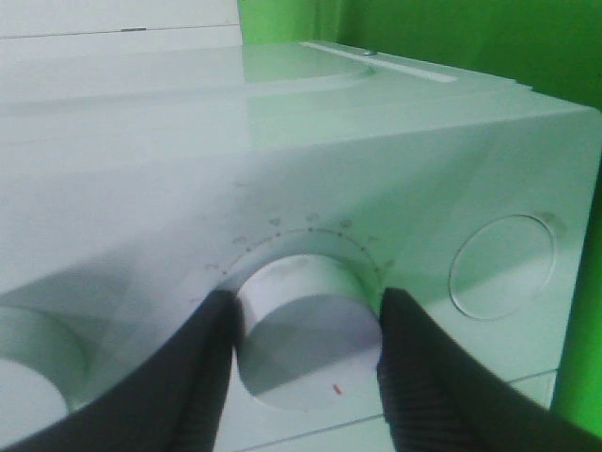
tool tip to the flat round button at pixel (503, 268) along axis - 0.015 m.
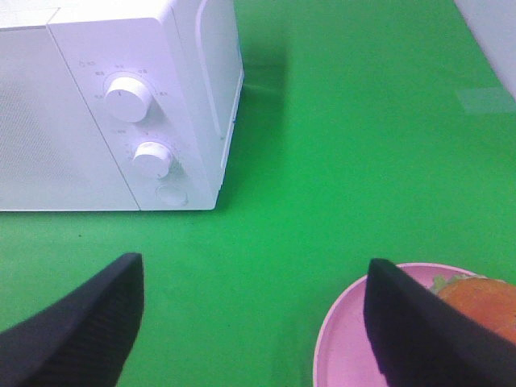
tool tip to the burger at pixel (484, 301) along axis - 0.122 m.
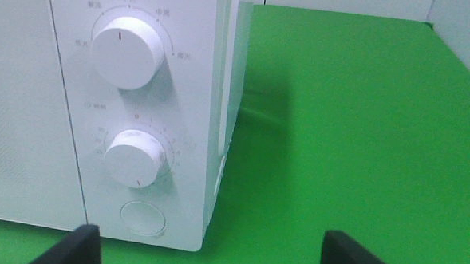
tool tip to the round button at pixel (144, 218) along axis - 0.162 m.
